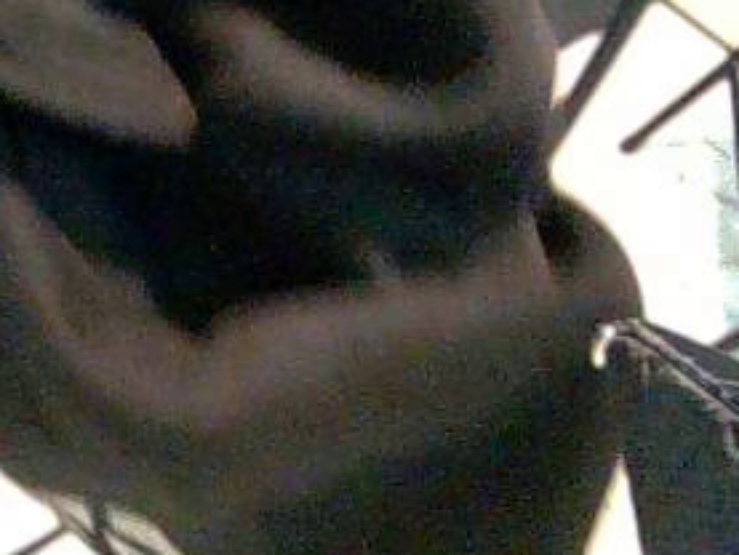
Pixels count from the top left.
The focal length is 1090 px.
Estimate the camera's range to the spot at (652, 465).
=> The depth is 109 mm.
Could you estimate how far the spot at (657, 457) is from the camera?
=> That's 107 mm.
I'd like the distance from the camera to the spot at (692, 377).
=> Around 103 mm.
Tell me the distance from the viewpoint to the spot at (630, 441).
=> The camera is 114 mm from the spot at (630, 441).
Calculate the distance from the spot at (692, 377) to the spot at (630, 441).
=> 13 mm
In this picture, how far from the camera is the spot at (700, 489)?
=> Roughly 99 mm.
What distance separates the spot at (724, 372) from the camera?
=> Maybe 104 mm.
